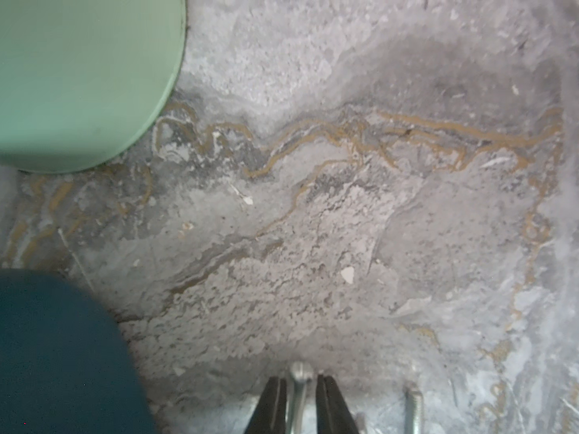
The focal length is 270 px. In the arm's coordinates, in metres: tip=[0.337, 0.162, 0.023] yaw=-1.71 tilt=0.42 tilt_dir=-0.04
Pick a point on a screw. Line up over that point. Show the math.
Screw: at (414, 428)
Spot straight below the gripper: (307, 372)
Error right in the picture: about 0.042 m
Error up in the picture: about -0.019 m
Picture right, in the arm's axes = (cos(yaw), sin(yaw)) = (cos(-1.71), sin(-1.71)) = (-0.139, -0.990)
Picture up, in the arm's axes = (-sin(yaw), cos(yaw)) = (0.990, -0.139)
Move = error right * picture right + error up * picture up = 0.042 * (-0.139, -0.990) + (-0.019) * (0.990, -0.139) = (-0.025, -0.039) m
Goal = tip + move = (0.337, 0.162) + (-0.025, -0.039) = (0.312, 0.123) m
Length of the move = sqrt((-0.025)^2 + (-0.039)^2) = 0.046 m
Already lined up (within 0.02 m)? 0.046 >= 0.02, so no
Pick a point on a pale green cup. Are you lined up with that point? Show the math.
Pale green cup: at (55, 75)
Spot straight below the gripper: (307, 372)
Error right in the picture: about -0.062 m
Error up in the picture: about 0.089 m
Picture right, in the arm's axes = (cos(yaw), sin(yaw)) = (cos(-1.71), sin(-1.71)) = (-0.139, -0.990)
Picture up, in the arm's axes = (-sin(yaw), cos(yaw)) = (0.990, -0.139)
Move = error right * picture right + error up * picture up = -0.062 * (-0.139, -0.990) + 0.089 * (0.990, -0.139) = (0.097, 0.049) m
Goal = tip + move = (0.337, 0.162) + (0.097, 0.049) = (0.434, 0.211) m
Length of the move = sqrt(0.097^2 + 0.049^2) = 0.109 m
Lined up (within 0.02 m)? 0.109 >= 0.02, so no
